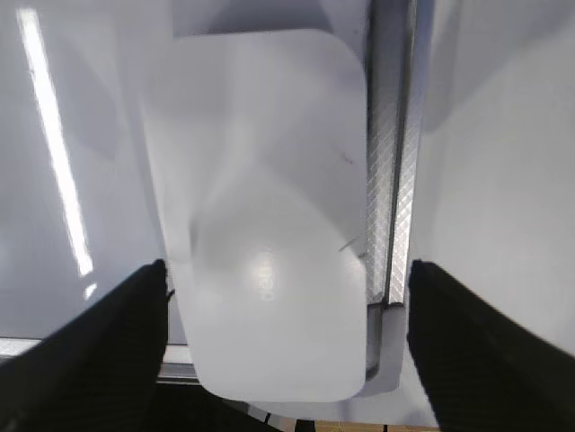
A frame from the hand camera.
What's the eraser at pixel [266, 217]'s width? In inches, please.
2.3in

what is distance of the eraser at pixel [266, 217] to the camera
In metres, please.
0.127m

